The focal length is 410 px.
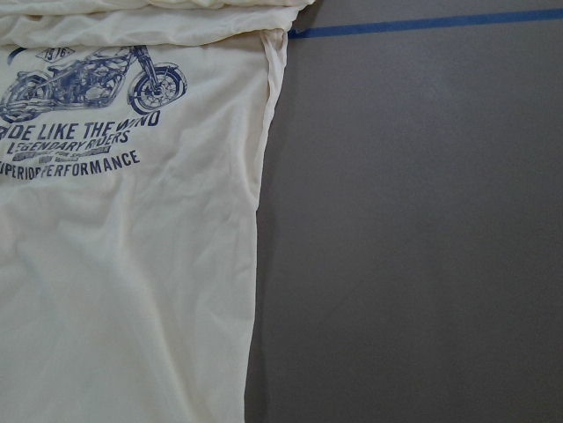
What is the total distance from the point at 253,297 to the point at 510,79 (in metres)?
0.254

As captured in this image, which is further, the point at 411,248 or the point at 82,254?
the point at 82,254

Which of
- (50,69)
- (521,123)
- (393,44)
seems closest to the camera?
(521,123)

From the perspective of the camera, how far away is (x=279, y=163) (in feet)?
1.022

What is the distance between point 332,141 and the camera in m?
0.312

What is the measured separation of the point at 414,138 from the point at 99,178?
24.1 cm

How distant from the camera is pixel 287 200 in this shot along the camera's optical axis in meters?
0.300

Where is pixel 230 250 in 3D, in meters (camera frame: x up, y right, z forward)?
(-0.029, -0.037, 0.288)

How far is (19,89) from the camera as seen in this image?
1.209 feet

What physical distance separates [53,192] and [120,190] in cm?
5.0

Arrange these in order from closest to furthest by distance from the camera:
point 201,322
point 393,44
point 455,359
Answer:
1. point 455,359
2. point 201,322
3. point 393,44

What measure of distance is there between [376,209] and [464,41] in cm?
16.2

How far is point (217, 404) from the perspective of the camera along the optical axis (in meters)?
0.254

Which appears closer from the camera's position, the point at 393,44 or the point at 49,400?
the point at 49,400

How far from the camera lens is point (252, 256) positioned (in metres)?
0.285

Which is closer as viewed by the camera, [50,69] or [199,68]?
[199,68]

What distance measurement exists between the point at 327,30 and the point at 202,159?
156 mm

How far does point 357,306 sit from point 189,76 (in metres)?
0.233

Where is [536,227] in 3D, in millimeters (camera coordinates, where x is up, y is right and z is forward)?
(-12, 170, 272)

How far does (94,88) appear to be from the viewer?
14.09 inches

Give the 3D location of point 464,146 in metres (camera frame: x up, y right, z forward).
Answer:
(0.046, 0.133, 0.297)

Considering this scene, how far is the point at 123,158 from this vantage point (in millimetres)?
317

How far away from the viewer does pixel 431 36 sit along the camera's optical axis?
333 mm
